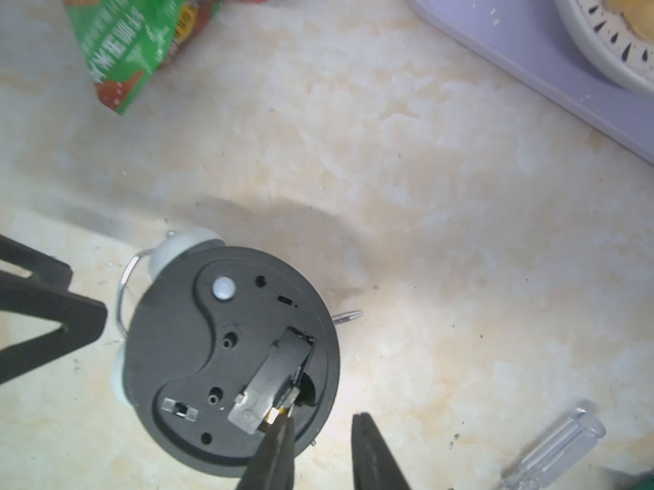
I'm trying to figure out if point x=429, y=316 or the grey-black cover at x=274, y=373 is closer to the camera. Which?
1. point x=429, y=316 2. the grey-black cover at x=274, y=373

2

Please give distance of the grey-black cover at x=274, y=373 from point x=555, y=25.
1. 1.10 meters 2. 0.27 meters 3. 0.13 meters 4. 0.54 meters

2

Estimate depth: point x=317, y=346.
1. 0.26 meters 2. 0.47 meters 3. 0.14 meters

3

Estimate the distance between the camera and point x=518, y=342.
1. 0.68 meters 2. 0.29 meters 3. 0.45 meters 4. 0.19 meters

4

Based on this photo, what's the distance between point x=449, y=273 and point x=499, y=144?
1. 0.04 meters 2. 0.06 meters 3. 0.14 meters 4. 0.09 meters

4

What's the distance between point x=317, y=346 and point x=518, y=342?
1. 0.08 meters 2. 0.15 meters

2

Checking: how far is point x=429, y=316 from point x=58, y=173?
1. 0.28 meters 2. 0.15 meters

1

